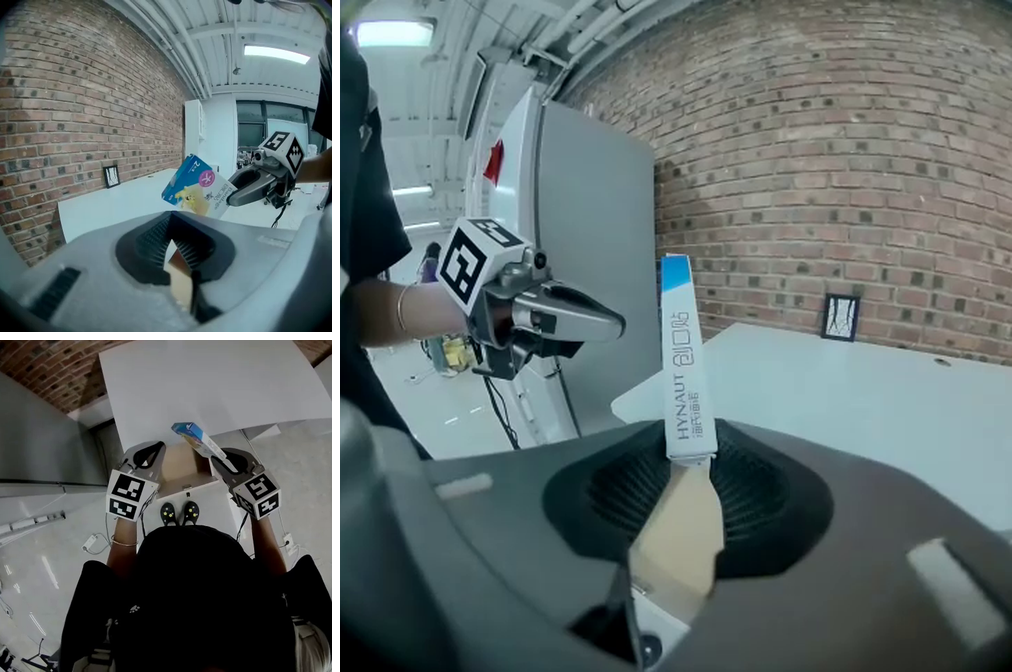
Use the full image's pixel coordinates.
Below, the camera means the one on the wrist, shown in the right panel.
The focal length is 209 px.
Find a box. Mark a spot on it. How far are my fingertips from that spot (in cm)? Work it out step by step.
Where the fingertips would meet: pixel (680, 418), depth ~ 10.7 cm
Box: pixel (683, 376), depth ~ 11.1 cm
Ahead = object depth - fingertip depth = 11.1 - 10.7 = 0.4 cm
Right of the fingertips ~ 0.1 cm
Down from the fingertips ~ -2.3 cm
Straight-line distance = sqrt(ahead**2 + right**2 + down**2) = sqrt(0.4**2 + 0.1**2 + (-2.3)**2) = 2.3 cm
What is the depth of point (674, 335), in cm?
12.2
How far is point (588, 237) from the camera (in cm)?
61.3
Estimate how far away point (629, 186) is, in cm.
71.1
